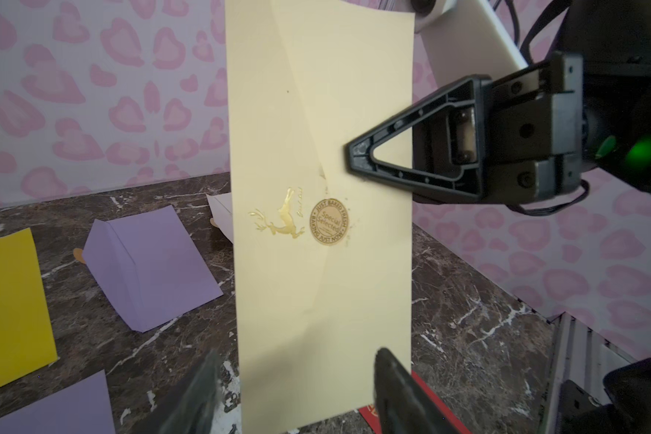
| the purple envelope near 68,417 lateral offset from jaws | left by 22 centimeters |
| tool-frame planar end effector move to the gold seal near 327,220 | right by 2 centimeters, then up by 3 centimeters |
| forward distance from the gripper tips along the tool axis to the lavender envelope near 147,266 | 25 centimeters |
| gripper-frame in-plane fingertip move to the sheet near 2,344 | left by 32 centimeters, then down by 14 centimeters |
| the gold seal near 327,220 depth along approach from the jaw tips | 6 centimeters |
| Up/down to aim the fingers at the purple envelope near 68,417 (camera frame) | down |
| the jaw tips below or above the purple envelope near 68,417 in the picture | above |
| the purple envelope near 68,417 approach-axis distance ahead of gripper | 7 centimeters |
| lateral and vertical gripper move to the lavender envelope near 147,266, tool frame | left by 23 centimeters, then down by 14 centimeters |
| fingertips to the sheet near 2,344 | 37 centimeters |
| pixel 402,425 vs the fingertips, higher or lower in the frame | lower |
